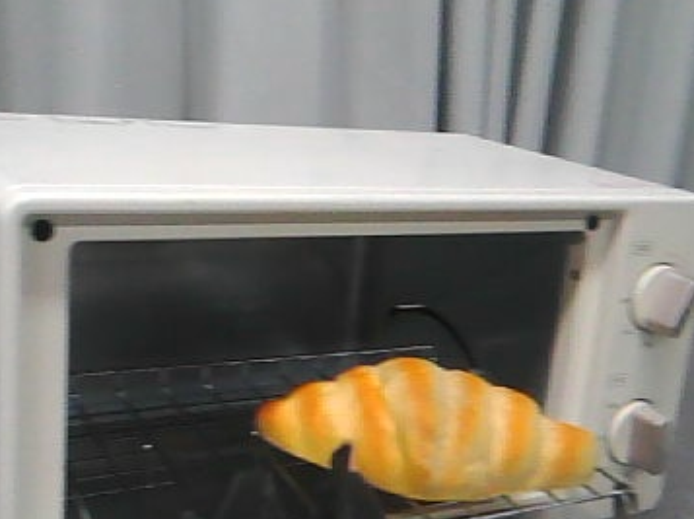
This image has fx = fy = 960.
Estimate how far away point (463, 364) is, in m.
0.56
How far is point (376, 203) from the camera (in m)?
0.39
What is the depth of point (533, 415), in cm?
42.8
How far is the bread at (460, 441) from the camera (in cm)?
43.5
